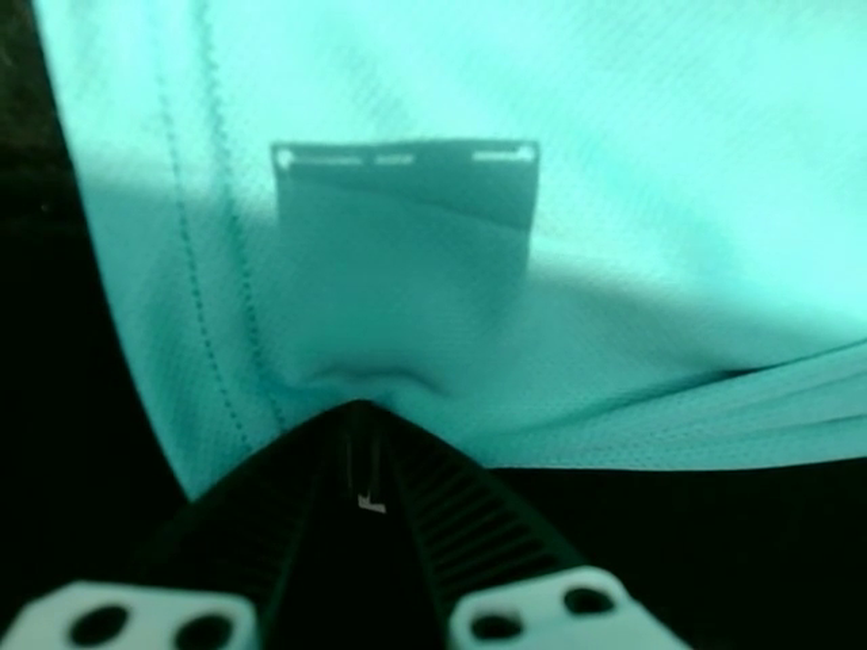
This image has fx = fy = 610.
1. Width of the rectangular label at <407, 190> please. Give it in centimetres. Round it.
Approximately 5 centimetres.
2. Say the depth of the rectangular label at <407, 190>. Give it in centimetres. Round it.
Approximately 11 centimetres.
